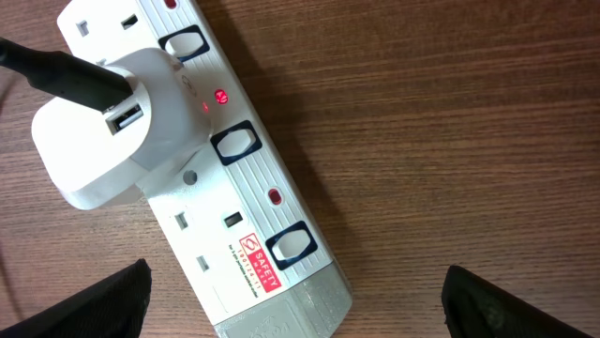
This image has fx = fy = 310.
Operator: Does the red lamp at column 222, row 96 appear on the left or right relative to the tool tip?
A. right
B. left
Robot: B.
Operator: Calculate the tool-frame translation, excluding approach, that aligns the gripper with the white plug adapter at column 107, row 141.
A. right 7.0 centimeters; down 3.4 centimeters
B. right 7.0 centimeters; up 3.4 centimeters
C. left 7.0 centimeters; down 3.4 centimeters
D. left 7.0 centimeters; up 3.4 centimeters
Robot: D.
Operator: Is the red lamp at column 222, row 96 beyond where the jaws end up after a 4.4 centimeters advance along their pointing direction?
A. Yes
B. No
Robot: A.
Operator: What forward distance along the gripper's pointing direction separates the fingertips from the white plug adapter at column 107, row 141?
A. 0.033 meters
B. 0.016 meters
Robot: A.
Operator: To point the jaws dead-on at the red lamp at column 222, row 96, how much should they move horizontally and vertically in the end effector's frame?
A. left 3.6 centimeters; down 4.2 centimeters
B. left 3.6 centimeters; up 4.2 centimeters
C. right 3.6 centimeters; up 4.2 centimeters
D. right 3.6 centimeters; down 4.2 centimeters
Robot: B.
